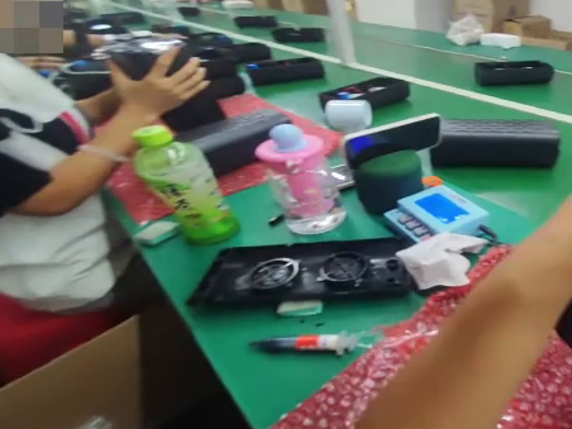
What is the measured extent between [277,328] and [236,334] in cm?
3.7

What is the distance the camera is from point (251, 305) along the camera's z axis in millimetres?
505

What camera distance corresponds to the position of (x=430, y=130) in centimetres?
52.8

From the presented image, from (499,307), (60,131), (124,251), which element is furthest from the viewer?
(124,251)

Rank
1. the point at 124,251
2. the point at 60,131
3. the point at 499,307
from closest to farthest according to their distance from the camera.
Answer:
the point at 499,307, the point at 60,131, the point at 124,251

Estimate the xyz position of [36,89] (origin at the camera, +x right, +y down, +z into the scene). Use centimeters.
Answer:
(-38.9, -28.6, 83.5)

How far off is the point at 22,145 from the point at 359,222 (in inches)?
19.60

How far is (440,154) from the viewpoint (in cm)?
66.9

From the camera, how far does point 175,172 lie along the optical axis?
21.18 inches

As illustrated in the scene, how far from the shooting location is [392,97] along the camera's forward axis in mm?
972

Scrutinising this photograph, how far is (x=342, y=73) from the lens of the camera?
4.198 feet

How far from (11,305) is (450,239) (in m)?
0.94

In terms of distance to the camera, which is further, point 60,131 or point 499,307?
point 60,131

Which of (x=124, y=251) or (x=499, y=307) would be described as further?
(x=124, y=251)

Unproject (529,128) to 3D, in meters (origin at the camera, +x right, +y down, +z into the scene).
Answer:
(0.397, -0.184, 0.586)

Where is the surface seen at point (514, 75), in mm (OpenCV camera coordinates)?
(624, -529, 973)

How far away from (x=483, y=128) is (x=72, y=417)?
797 millimetres

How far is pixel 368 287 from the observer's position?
0.48 metres

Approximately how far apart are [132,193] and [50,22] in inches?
13.62

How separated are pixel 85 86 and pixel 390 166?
1118 mm

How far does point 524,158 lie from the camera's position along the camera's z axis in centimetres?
65.5

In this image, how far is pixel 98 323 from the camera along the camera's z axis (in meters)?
0.98
